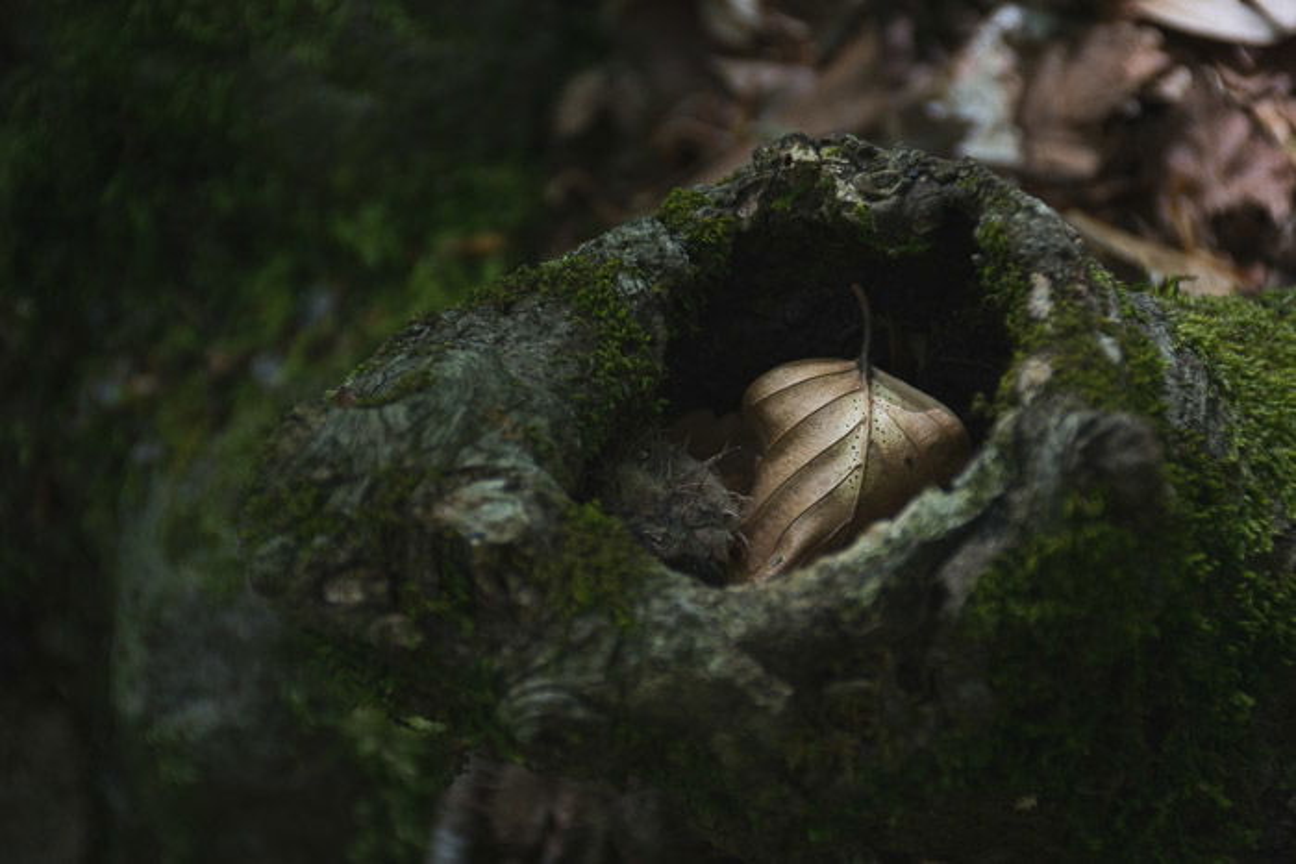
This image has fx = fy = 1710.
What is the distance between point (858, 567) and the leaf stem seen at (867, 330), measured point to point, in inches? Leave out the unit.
3.5
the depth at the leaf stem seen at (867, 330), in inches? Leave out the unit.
16.7
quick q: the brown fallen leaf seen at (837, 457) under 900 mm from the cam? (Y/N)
Y.
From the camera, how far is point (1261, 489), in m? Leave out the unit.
0.398
